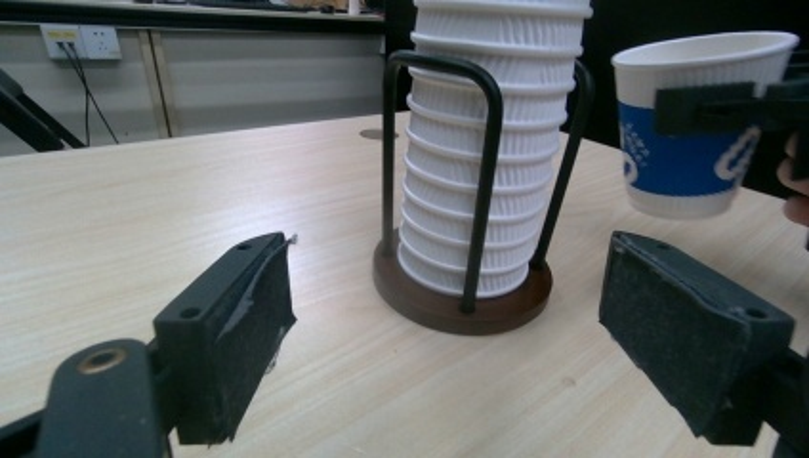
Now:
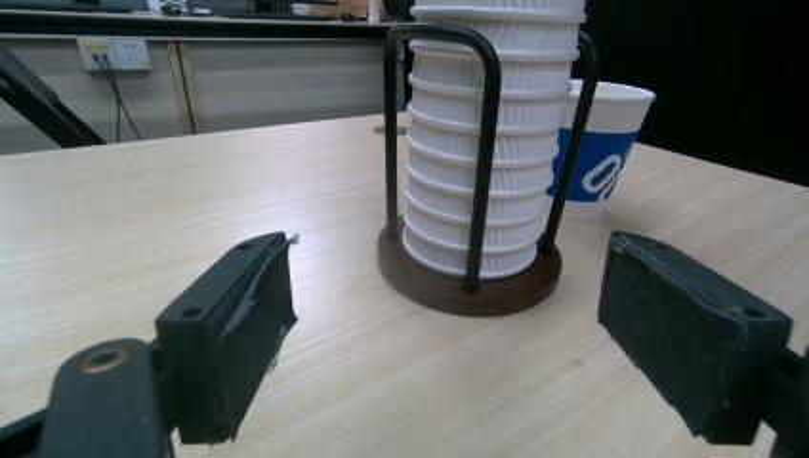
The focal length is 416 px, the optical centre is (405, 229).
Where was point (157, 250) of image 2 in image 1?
[148, 268]
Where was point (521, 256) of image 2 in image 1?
[515, 275]
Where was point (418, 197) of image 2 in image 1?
[416, 219]
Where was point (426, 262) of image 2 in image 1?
[423, 281]
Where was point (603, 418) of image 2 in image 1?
[597, 438]
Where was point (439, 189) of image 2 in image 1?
[438, 213]
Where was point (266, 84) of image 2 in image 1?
[243, 77]
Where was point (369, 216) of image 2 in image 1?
[362, 229]
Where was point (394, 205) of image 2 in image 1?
[389, 222]
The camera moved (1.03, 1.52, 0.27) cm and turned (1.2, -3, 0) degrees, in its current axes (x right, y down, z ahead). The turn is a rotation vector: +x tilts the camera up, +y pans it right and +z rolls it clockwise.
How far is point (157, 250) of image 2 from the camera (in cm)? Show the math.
Same point in image 1: (148, 268)
Lens distortion: small
With the camera's turn undone = (148, 268) rotated by (-1.2, 3, 0) degrees = (177, 276)
Disparity in y = 276 - 250 = 26 px
Pixels from centre = 276 - 229 = 47 px
Depth = (focal length * move down - pixels from centre * move ahead) / disparity = (416 * 1.52 - 47 * 0.27) / 26 = (632.32 - 12.69) / 26 = 619.63 / 26 = 23.8 cm
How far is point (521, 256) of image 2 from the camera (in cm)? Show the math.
Same point in image 1: (515, 275)
Lens distortion: small
With the camera's turn undone = (515, 275) rotated by (-1.2, 3, 0) degrees = (539, 285)
Disparity in y = 285 - 256 = 29 px
Pixels from centre = 285 - 229 = 56 px
Depth = (focal length * move down - pixels from centre * move ahead) / disparity = (416 * 1.52 - 56 * 0.27) / 29 = (632.32 - 15.12) / 29 = 617.2 / 29 = 21.3 cm
